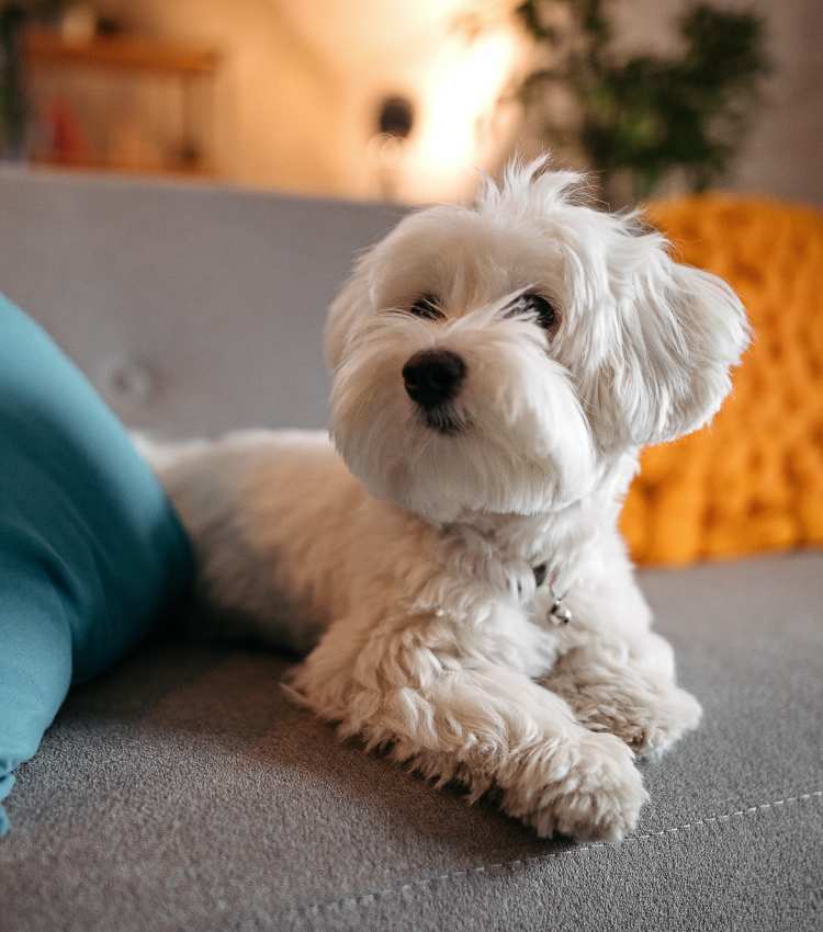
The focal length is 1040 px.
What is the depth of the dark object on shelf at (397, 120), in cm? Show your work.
Opposite edges: (397, 95), (397, 140)
True size: about 5.8 cm
Apparent size = 140 - 95 = 45 px
Distance = focal length * true size / apparent size = 1040 * 5.8 / 45 = 134.0 cm
